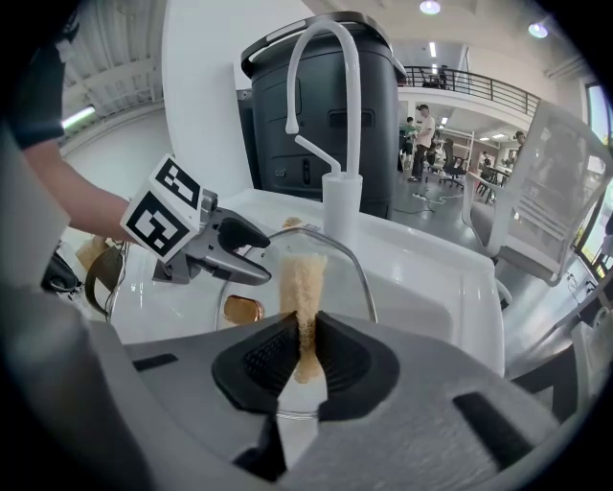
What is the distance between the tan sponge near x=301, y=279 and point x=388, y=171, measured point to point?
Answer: 460 millimeters
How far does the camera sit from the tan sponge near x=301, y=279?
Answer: 101 millimeters
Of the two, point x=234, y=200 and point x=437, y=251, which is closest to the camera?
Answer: Point x=437, y=251
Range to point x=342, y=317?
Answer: 92 millimeters
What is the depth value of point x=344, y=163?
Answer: 409 millimeters
